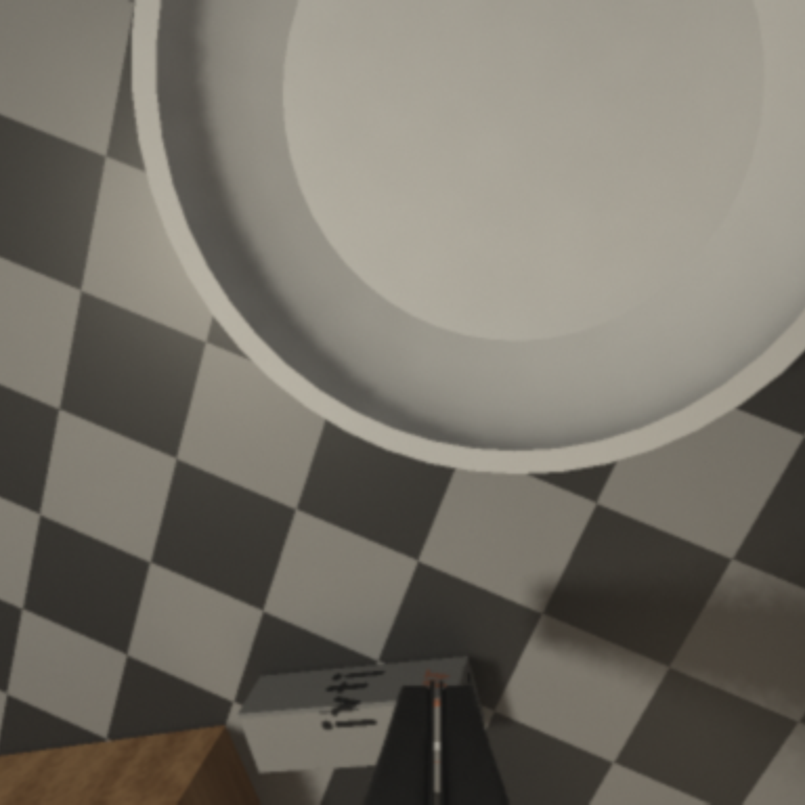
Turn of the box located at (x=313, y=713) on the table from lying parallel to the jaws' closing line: 14 deg
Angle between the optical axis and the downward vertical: 24 deg
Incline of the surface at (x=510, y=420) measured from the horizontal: 56 deg
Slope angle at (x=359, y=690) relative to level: 90 deg
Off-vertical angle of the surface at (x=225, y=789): 0 deg
